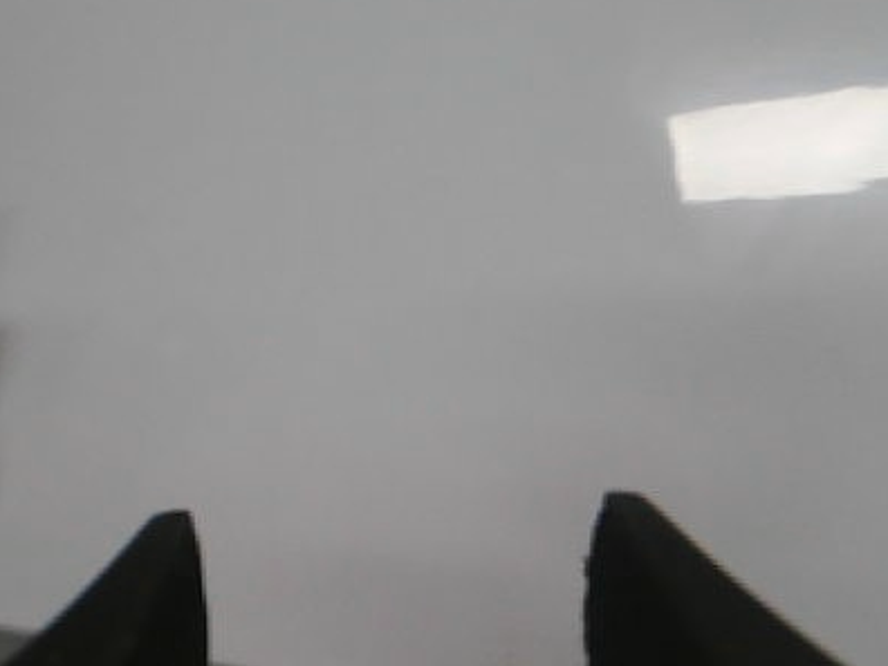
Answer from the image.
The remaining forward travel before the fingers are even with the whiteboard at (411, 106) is 20.6 centimetres.
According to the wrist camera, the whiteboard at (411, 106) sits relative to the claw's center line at 1.0 centimetres up.
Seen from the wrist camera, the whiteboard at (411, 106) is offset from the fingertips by 0.6 centimetres right.
